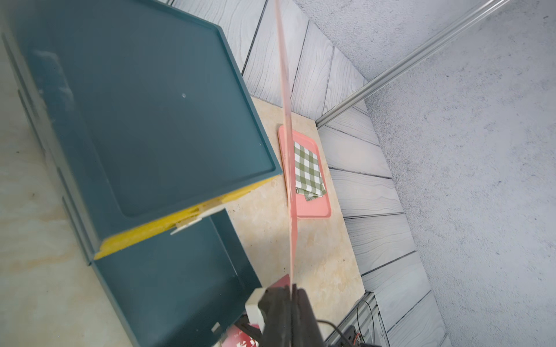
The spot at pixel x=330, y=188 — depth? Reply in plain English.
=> Roughly 807 millimetres from the viewpoint.
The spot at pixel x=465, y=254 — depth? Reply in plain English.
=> Roughly 601 millimetres from the viewpoint.
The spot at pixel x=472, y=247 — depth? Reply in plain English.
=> Roughly 591 millimetres from the viewpoint.
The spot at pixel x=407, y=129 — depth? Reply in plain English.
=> Roughly 700 millimetres from the viewpoint.
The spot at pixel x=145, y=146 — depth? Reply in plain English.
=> Roughly 156 millimetres from the viewpoint.
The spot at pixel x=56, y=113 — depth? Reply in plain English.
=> Roughly 123 millimetres from the viewpoint.
